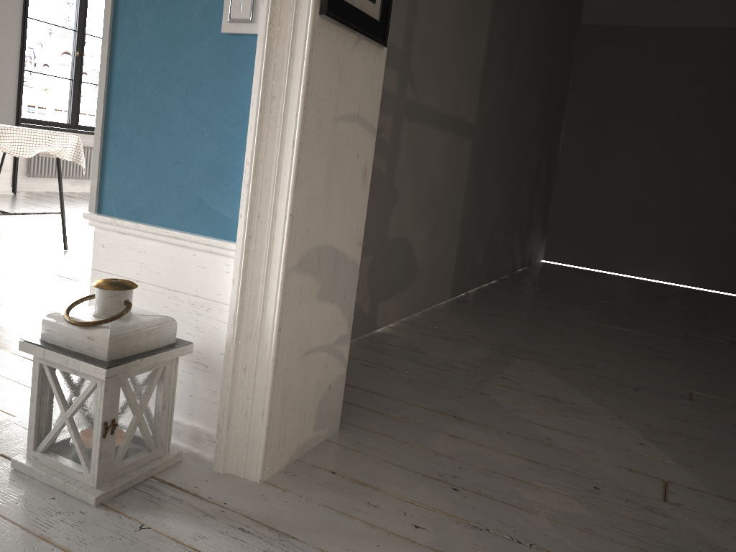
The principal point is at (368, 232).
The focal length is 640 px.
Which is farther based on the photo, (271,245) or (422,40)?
(422,40)

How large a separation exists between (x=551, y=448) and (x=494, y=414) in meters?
0.28

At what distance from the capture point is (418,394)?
2.41 m

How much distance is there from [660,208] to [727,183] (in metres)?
0.65

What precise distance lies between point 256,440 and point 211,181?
68cm

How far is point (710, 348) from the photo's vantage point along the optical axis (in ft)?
12.6

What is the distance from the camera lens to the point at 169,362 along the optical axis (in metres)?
1.62

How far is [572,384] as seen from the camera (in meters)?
2.78

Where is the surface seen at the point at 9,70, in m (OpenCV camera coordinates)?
(-3.88, -1.75, 6.88)

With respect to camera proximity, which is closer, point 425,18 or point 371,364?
point 371,364

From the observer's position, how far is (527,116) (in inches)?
213

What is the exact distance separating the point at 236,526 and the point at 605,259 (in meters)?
6.22

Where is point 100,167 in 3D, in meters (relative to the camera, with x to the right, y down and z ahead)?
(-0.78, -0.19, 1.86)

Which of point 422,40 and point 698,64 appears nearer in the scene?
point 422,40

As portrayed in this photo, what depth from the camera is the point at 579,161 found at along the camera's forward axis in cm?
700

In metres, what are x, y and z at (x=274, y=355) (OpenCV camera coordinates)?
(-0.23, 0.31, 1.59)

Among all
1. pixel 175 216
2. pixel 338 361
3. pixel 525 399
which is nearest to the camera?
pixel 175 216

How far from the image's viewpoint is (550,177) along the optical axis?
6793 mm

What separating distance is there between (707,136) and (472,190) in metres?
3.50

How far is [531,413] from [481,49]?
249cm

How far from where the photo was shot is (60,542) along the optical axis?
1.30 m

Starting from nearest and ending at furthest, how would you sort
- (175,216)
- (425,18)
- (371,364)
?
(175,216)
(371,364)
(425,18)

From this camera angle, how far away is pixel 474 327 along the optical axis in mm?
3596
